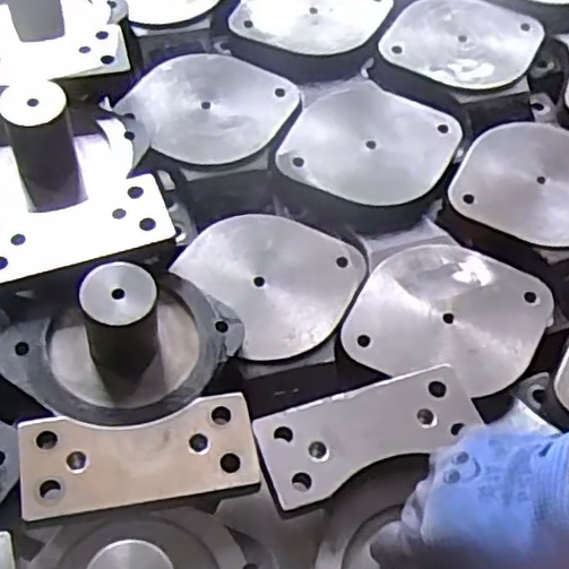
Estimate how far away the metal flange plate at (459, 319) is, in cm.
56.4
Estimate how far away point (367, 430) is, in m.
0.461
